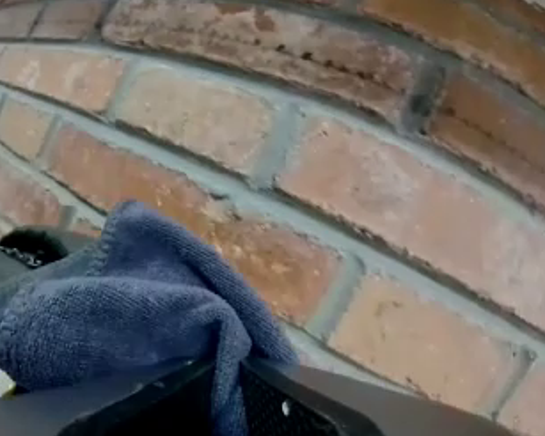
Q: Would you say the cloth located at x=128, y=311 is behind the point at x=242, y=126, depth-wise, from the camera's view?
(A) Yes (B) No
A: (B)
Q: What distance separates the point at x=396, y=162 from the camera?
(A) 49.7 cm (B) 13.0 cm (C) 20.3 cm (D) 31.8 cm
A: (B)
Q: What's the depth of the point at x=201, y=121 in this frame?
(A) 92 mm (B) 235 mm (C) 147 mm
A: (C)
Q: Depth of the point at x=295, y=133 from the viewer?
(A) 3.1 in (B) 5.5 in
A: (B)
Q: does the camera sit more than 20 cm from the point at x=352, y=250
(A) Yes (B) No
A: (B)
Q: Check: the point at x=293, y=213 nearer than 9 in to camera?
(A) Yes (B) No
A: (A)
